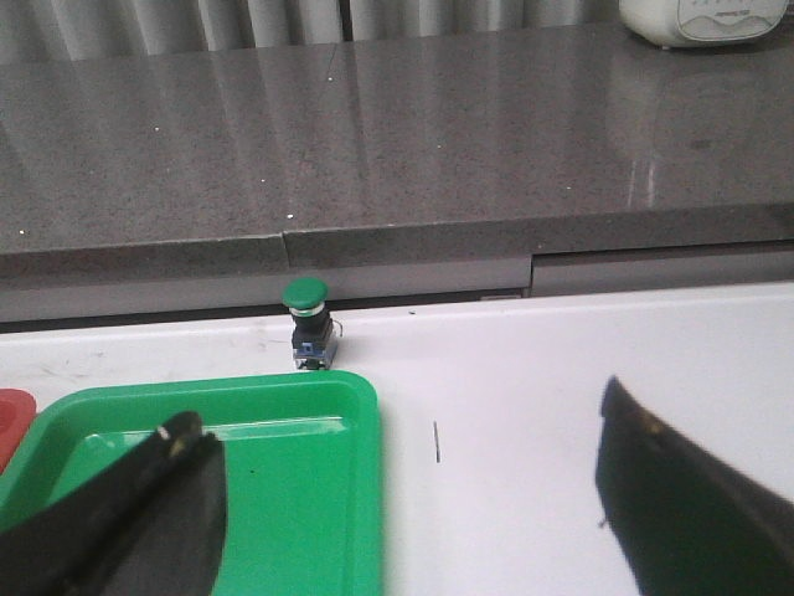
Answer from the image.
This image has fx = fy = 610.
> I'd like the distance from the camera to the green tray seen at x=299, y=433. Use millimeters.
467 mm
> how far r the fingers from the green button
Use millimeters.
388 mm
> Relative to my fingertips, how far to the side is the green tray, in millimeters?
Left 77 mm
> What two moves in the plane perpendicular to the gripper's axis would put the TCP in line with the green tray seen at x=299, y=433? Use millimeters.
Left 77 mm and down 200 mm
